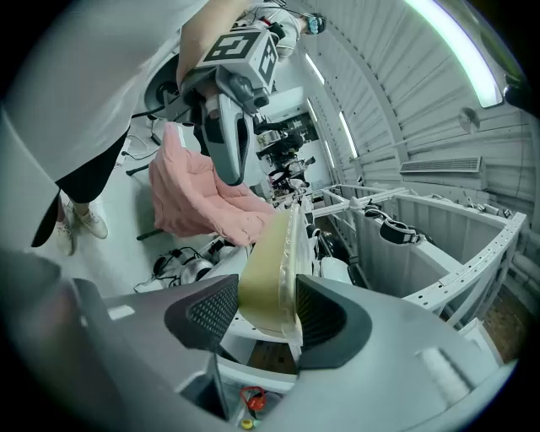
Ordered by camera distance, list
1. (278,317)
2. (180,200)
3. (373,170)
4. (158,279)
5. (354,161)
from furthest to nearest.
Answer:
(354,161), (373,170), (158,279), (180,200), (278,317)

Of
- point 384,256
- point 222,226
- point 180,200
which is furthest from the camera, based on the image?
point 384,256

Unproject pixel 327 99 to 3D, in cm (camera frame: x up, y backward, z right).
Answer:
(377.0, -321.5, 196.2)

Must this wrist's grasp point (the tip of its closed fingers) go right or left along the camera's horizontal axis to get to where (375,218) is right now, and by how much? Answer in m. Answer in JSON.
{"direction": "right", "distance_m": 0.566}

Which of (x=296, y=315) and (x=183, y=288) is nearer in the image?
(x=183, y=288)

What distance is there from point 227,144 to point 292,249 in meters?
0.124

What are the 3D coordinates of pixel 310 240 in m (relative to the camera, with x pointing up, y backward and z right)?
(-0.118, -0.525, 0.179)

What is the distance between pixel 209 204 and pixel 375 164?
3535 mm

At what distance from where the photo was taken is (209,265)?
0.760m

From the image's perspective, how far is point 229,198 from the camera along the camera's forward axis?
942 mm

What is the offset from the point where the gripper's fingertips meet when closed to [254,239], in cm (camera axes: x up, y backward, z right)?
(-6.4, -44.0, -5.8)

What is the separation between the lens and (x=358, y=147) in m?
2.966

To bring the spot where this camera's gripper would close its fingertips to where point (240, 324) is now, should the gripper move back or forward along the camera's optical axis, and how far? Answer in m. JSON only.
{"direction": "forward", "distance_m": 0.140}

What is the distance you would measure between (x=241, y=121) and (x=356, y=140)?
4.191 meters

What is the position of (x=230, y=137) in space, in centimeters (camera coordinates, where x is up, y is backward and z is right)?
(8.1, -12.4, -4.2)

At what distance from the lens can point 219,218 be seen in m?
0.413

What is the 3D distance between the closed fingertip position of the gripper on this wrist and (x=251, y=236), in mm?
437

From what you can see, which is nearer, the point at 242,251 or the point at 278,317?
the point at 278,317

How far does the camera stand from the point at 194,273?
2.218ft

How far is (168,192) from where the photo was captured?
0.488 meters

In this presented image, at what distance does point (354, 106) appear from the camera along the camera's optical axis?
227.2 centimetres

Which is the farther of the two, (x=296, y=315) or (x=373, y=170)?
(x=373, y=170)

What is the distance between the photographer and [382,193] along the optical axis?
91.9 cm

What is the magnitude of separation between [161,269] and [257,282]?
0.991 metres

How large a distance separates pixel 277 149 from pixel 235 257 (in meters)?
3.500

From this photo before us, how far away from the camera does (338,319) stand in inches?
1.76

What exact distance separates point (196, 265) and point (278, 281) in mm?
836
